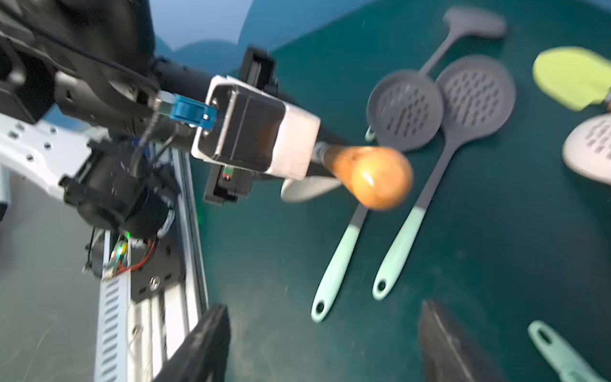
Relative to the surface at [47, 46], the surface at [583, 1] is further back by 0.316 metres.
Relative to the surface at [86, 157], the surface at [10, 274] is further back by 0.170 metres.
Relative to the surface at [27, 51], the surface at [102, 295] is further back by 0.266 metres.
